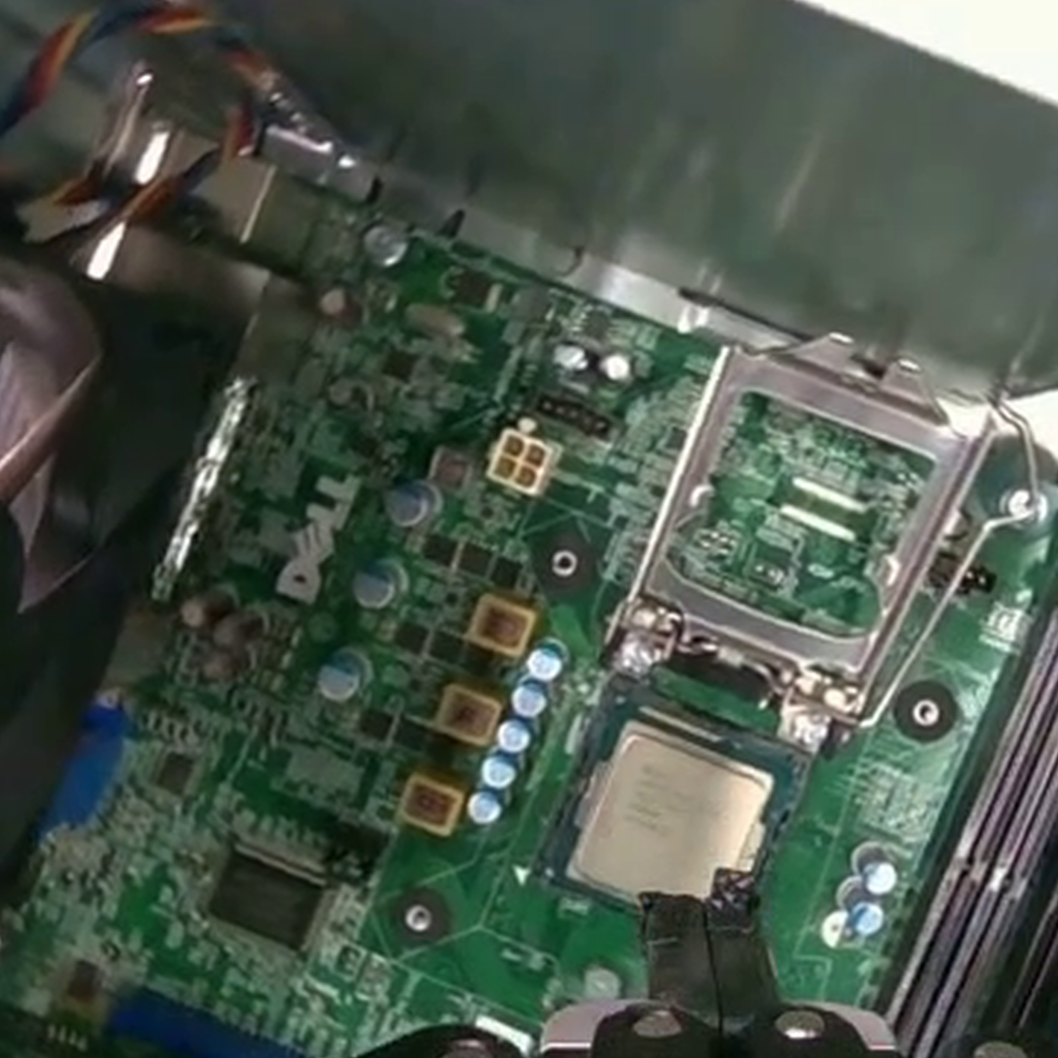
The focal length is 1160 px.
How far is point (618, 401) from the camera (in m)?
0.223
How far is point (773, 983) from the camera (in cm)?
13.0
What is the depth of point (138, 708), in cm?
22.5
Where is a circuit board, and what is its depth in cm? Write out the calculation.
Location: (439, 474)
Edge pixels: (164, 588), (906, 905)
Apparent size = sqrt((906 - 164)^2 + (905 - 588)^2) = 807 px
Actual size: about 15.7 cm
Depth = focal length * actual size / apparent size = 1160 * 15.7 / 807 = 22.6 cm
